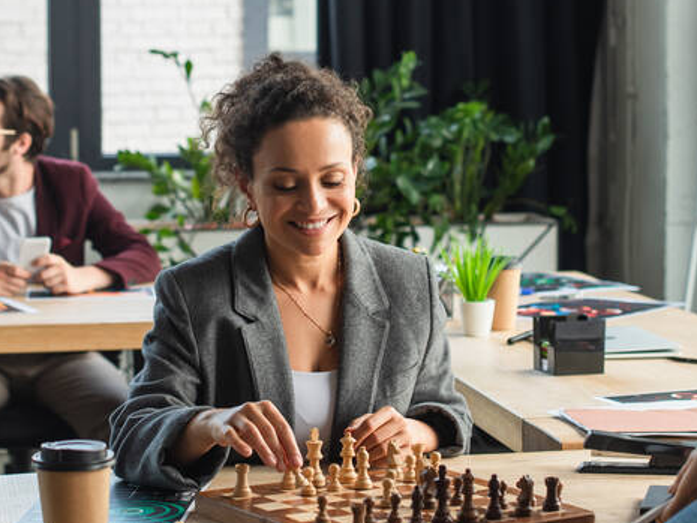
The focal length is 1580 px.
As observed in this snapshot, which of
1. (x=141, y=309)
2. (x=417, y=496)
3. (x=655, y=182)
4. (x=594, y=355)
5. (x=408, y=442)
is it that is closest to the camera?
(x=417, y=496)

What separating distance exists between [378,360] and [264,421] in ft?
1.24

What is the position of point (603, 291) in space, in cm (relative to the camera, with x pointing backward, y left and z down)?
(-366, -59, 7)

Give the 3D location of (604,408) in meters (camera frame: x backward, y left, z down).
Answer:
(-2.32, -0.37, 0.21)

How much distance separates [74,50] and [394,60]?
3.80 ft

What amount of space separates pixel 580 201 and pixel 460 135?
0.65 m

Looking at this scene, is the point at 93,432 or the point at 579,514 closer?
the point at 579,514

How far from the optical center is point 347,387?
2121 mm

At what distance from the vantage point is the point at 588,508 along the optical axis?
176 cm

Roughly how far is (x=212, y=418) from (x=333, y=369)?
1.16 feet

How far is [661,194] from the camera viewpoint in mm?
5341

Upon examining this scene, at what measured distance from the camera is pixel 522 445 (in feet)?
7.45

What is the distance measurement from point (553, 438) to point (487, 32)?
3.64 meters

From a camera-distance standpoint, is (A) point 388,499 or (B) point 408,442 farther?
(B) point 408,442

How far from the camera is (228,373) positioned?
208cm

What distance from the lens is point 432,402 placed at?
85.0 inches

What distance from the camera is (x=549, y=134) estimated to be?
5.61 metres

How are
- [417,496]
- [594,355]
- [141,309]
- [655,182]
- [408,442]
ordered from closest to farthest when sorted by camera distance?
[417,496] → [408,442] → [594,355] → [141,309] → [655,182]

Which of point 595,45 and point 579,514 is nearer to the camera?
point 579,514

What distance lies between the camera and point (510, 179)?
5441 mm

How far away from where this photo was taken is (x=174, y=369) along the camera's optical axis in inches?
80.2

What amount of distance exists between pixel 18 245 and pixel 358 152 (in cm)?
209

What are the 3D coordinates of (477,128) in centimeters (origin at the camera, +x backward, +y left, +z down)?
(-523, -43, -44)
